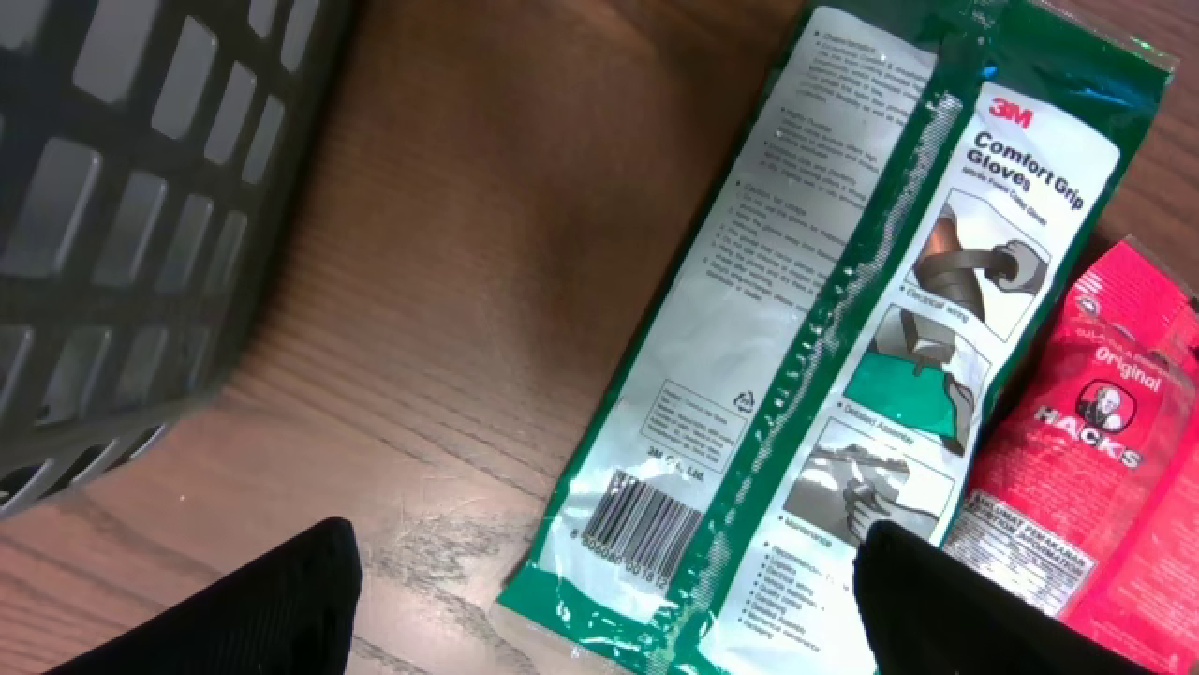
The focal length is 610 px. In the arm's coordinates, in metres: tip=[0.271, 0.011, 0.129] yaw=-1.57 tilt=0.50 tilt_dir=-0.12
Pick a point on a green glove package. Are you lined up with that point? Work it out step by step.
Green glove package: at (947, 130)
Where the gripper would land: (572, 449)
Gap right in the picture: about 0.135 m
Gap up in the picture: about 0.118 m
Picture right, in the arm's axes = (cos(yaw), sin(yaw)) = (cos(-1.57), sin(-1.57)) = (0.001, -1.000)
Picture up, in the arm's axes = (-sin(yaw), cos(yaw)) = (1.000, 0.001)
Move = gap right * picture right + gap up * picture up = 0.135 * (0.001, -1.000) + 0.118 * (1.000, 0.001) = (0.118, -0.135) m
New position = tip + move = (0.271, 0.011) + (0.118, -0.135) = (0.389, -0.124) m
Distance to move = sqrt(0.118^2 + (-0.135)^2) = 0.179 m
Lined up (within 0.02 m)? 0.179 >= 0.02, so no
